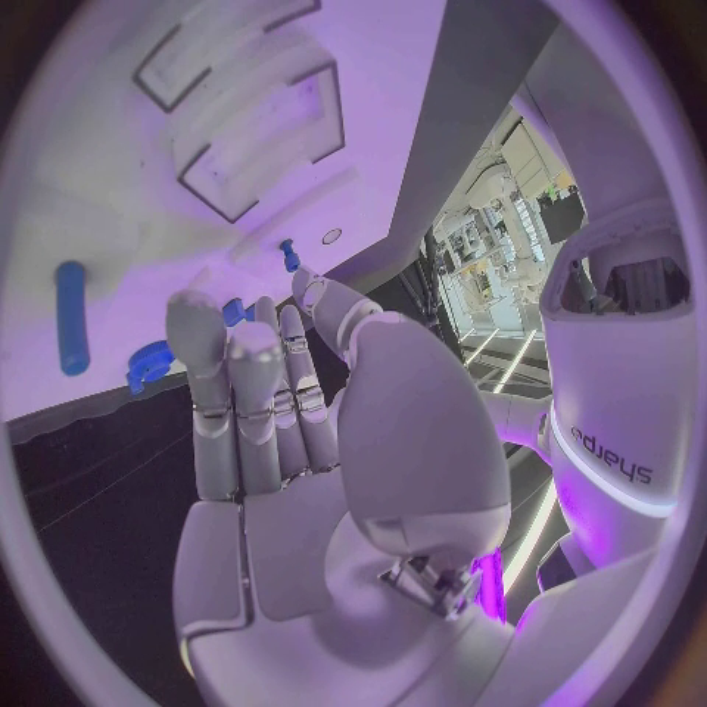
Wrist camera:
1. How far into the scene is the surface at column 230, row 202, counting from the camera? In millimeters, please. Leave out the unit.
73
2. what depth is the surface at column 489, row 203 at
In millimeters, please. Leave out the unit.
2027
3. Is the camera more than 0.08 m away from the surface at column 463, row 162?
Yep.
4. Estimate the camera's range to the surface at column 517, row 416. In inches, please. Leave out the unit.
13.7
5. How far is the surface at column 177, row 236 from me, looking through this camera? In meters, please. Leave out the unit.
0.083
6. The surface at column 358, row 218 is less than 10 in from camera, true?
Yep.
